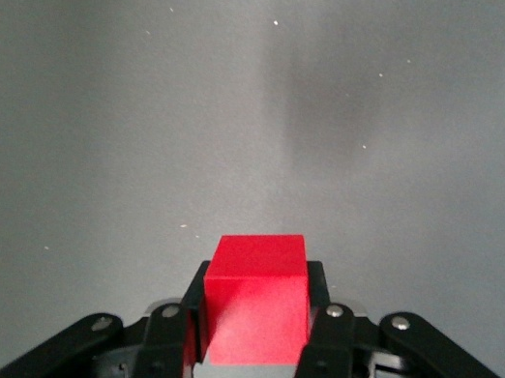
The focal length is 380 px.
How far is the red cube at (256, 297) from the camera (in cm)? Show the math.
True size ≈ 4.7 cm
Opposite edges: (256, 235), (256, 364)
Size in the image = 364 - 235 = 129 px
Distance = focal length × true size / size in the image = 380 × 4.7 / 129 = 13.8 cm
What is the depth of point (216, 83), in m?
0.232
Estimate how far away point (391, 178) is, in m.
0.238
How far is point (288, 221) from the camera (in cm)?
25.1
